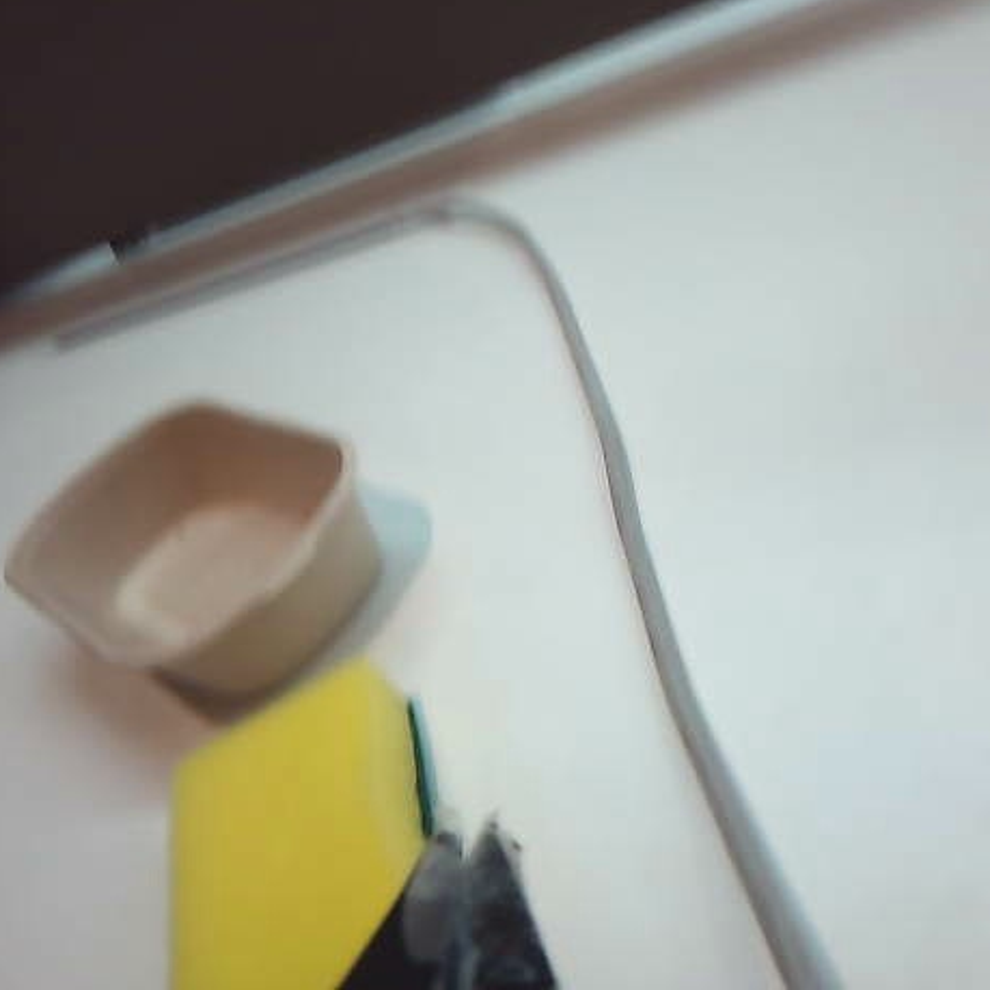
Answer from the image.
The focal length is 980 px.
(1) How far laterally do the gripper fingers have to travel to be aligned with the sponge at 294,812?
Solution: Left by 6.3 centimeters.
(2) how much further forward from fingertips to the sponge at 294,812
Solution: 11.3 centimeters.
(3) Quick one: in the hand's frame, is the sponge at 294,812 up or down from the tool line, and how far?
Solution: Down by 13.4 centimeters.
